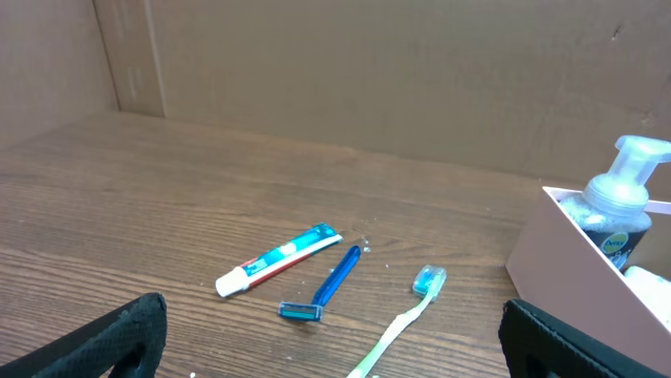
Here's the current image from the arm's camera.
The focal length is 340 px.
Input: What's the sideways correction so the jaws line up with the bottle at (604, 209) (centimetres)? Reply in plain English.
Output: 22.1 centimeters right.
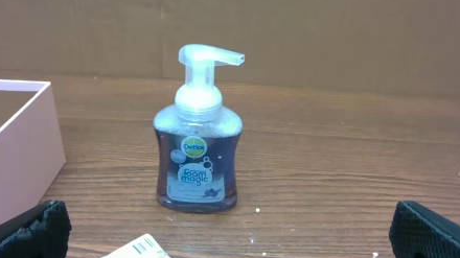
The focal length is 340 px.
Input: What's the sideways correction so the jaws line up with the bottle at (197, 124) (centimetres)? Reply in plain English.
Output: 2.6 centimeters left.
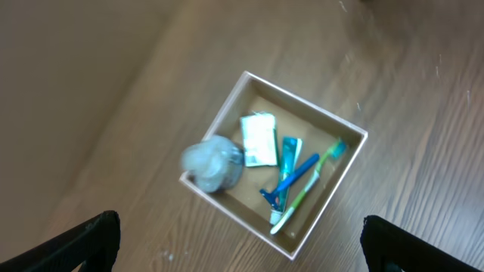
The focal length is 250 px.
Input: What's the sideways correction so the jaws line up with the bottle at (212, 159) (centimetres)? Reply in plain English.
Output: 3.9 centimeters left.
